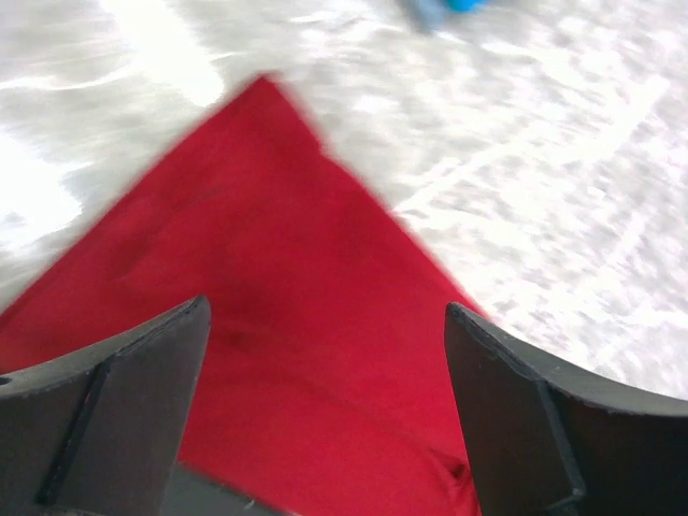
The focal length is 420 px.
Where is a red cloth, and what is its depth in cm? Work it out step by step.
Pixel: (324, 413)
Opposite edges: (181, 460), (418, 247)
Span in the image = sqrt((418 - 181)^2 + (460 - 247)^2) = 319 px
Real span ≈ 23.1 cm
Depth = focal length * real span / span in the image = 420 * 23.1 / 319 = 30.4 cm
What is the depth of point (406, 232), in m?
0.323
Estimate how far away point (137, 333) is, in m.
0.108
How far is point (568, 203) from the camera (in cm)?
39.3
